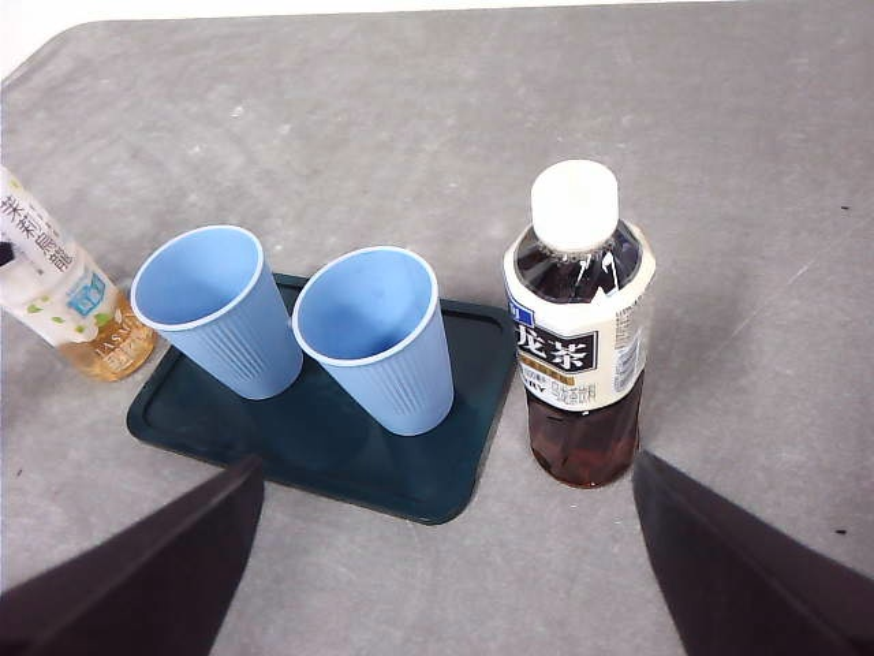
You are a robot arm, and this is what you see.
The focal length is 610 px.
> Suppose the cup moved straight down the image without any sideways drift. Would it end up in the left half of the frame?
yes
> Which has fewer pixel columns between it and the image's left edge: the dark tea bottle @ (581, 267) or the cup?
the cup
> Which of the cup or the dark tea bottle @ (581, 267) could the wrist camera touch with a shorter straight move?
the dark tea bottle
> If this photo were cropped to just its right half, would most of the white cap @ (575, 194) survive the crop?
yes
